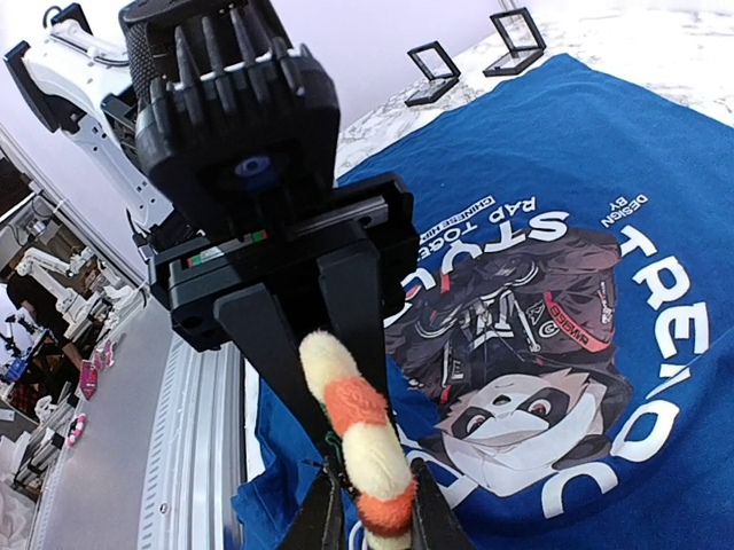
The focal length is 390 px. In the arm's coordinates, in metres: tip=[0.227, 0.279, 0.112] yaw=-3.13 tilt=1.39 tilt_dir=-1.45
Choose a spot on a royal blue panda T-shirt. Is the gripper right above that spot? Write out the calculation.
Royal blue panda T-shirt: pixel (559, 340)
Where the gripper would land: (480, 529)
Offset right in the picture ~ 0.060 m
Offset up in the picture ~ 0.079 m
Picture right, in the arm's axes = (cos(yaw), sin(yaw)) = (cos(-3.13), sin(-3.13)) = (-1.000, -0.012)
Picture up, in the arm's axes = (-sin(yaw), cos(yaw)) = (0.012, -1.000)
Move = offset right * picture right + offset up * picture up = 0.060 * (-1.000, -0.012) + 0.079 * (0.012, -1.000) = (-0.059, -0.080) m
New position = tip + move = (0.227, 0.279) + (-0.059, -0.080) = (0.168, 0.199) m
Distance to move = sqrt((-0.059)**2 + (-0.080)**2) = 0.099 m
Lined up (within 0.02 m)? 0.099 >= 0.02, so no
